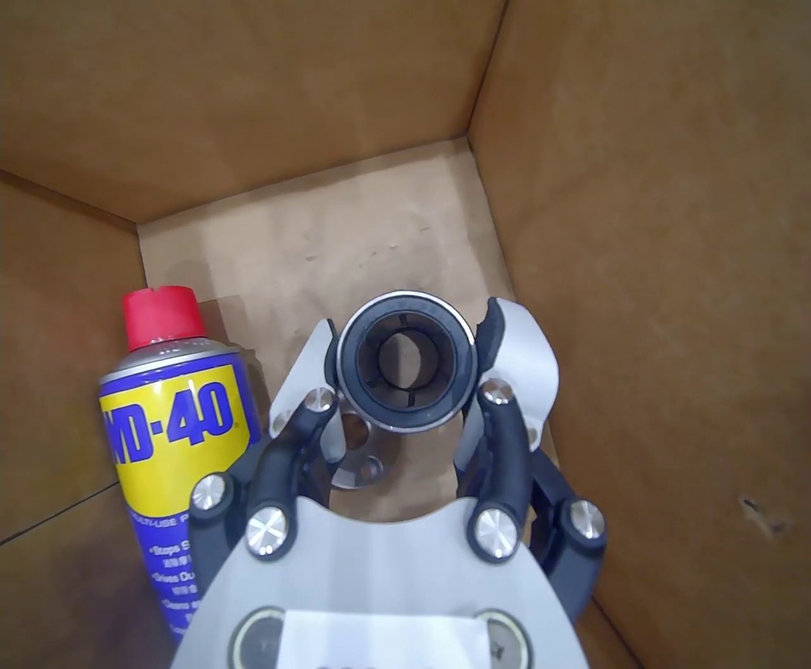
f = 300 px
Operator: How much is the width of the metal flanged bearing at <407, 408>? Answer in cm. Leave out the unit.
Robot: 4.9
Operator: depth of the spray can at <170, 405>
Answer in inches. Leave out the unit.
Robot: 4.8
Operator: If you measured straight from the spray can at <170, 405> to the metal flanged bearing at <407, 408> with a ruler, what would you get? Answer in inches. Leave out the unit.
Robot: 3.8
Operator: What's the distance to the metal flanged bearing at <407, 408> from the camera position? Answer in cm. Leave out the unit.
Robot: 10.6
